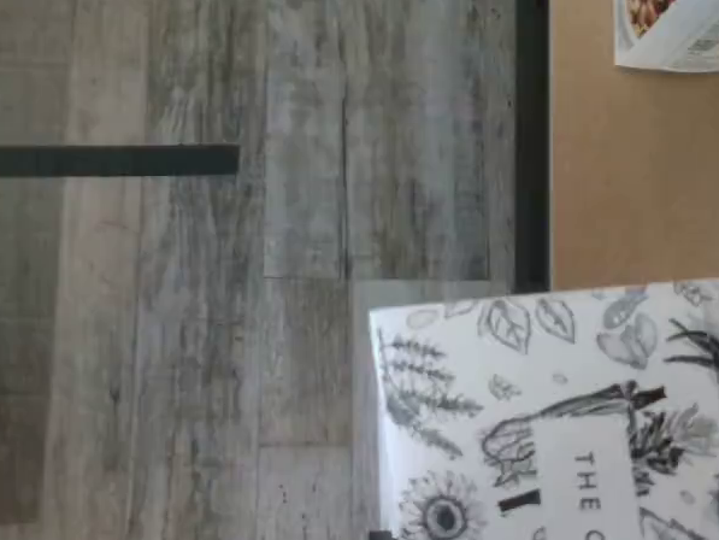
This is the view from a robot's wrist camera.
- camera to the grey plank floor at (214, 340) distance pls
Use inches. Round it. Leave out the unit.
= 17
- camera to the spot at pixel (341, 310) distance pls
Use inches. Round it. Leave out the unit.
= 17
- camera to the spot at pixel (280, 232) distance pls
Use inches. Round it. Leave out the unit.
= 17
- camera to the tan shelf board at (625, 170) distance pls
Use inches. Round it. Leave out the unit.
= 14
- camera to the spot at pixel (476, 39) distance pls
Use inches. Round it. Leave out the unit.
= 18
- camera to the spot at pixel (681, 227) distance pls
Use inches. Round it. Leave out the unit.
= 14
